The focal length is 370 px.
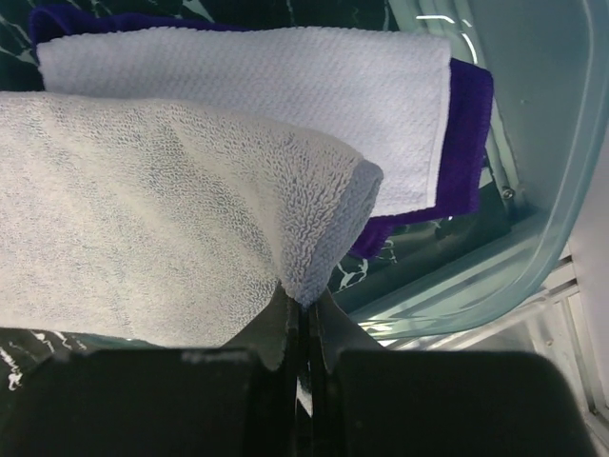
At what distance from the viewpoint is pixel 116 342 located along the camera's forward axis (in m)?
0.338

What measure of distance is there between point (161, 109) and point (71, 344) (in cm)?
28.4

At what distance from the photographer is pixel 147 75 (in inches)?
8.07

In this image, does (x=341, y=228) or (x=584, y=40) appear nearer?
(x=341, y=228)

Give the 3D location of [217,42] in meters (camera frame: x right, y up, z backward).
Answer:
(-0.051, 0.106, -0.206)

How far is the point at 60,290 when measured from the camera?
0.200 m

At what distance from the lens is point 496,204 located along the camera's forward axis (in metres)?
0.341

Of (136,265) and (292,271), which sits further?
(136,265)

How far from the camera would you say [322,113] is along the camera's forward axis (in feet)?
0.711

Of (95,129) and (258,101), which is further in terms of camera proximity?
(258,101)

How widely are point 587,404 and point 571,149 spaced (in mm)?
379

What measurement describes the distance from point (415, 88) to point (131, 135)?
157 millimetres

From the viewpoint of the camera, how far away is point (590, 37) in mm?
203

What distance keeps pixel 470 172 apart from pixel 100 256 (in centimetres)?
25.0

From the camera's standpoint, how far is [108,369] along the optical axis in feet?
0.107

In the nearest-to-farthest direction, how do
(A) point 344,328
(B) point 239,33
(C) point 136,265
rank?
(A) point 344,328
(C) point 136,265
(B) point 239,33

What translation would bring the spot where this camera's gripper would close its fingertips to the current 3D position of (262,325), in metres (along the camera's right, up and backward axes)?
(-0.010, -0.003, 0.058)

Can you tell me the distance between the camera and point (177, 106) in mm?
152

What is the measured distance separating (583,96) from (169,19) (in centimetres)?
25.9

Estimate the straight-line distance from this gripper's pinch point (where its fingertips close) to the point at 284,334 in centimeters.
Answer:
6.4

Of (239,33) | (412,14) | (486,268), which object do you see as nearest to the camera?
(239,33)

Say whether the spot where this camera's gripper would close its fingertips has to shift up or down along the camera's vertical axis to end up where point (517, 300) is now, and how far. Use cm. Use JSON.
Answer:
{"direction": "down", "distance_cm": 3.0}

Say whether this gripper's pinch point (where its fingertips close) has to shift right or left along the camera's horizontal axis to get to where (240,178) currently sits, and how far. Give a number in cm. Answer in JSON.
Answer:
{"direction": "left", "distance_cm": 2.5}

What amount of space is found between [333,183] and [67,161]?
0.440ft

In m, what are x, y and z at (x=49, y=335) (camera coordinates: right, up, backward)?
(-0.232, -0.092, -0.330)

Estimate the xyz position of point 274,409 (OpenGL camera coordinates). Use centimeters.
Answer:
(-0.5, -2.6, -5.4)

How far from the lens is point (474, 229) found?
343 mm
